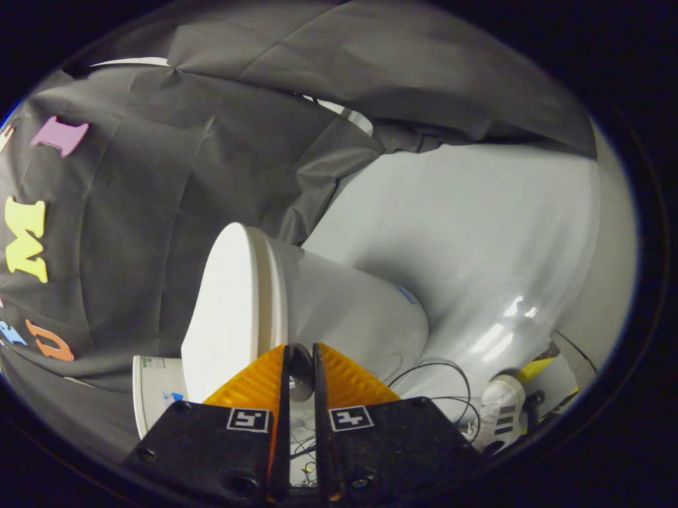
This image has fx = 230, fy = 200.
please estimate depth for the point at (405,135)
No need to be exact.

599mm

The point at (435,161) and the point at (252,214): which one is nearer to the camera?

the point at (435,161)

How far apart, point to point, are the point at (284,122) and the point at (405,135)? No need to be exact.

418mm

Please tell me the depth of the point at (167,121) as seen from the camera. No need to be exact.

507mm

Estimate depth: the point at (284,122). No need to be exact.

663mm

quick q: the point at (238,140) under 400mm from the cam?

no

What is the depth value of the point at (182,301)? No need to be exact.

879mm

